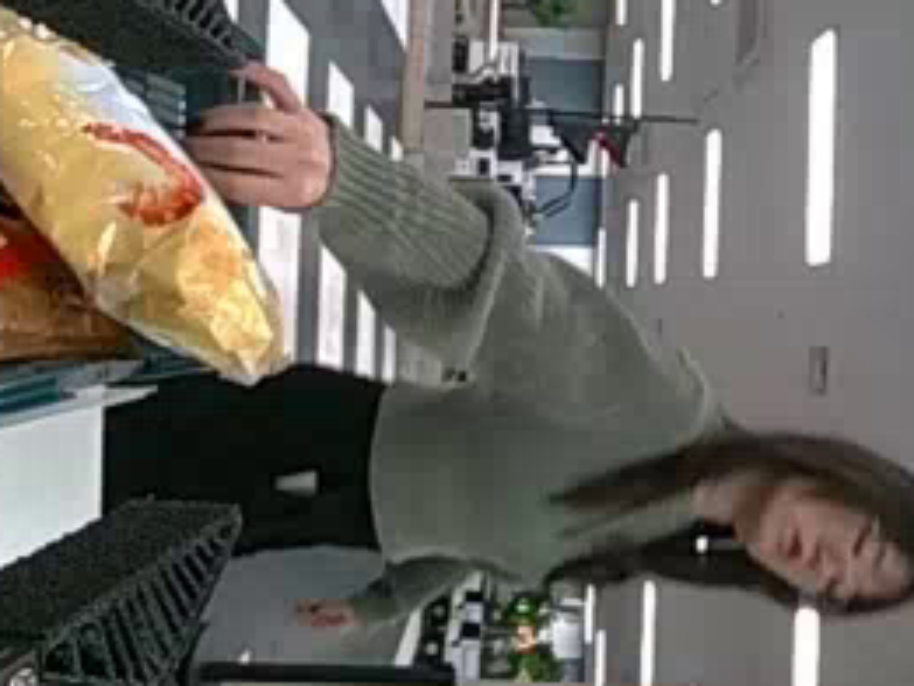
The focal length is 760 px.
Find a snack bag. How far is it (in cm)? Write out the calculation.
Position in the image: (106, 187)
Endpoints: (28, 216), (152, 120)
Span in pixels = √((152 − 28)² + (216 − 120)²) = 157 px
Physical span ≈ 6.2 cm
Distance = focal length × physical span / span in pixels = 760 × 6.2 / 157 = 30.0 cm
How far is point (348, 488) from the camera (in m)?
0.93
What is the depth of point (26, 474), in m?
0.52
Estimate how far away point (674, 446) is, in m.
0.86
